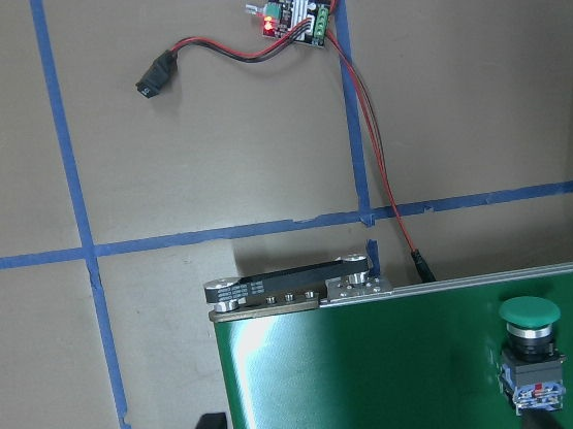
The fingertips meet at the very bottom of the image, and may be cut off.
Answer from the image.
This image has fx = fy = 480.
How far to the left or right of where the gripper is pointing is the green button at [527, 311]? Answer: 0.118 m right
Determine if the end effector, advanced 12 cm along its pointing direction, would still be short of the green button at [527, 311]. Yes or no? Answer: yes
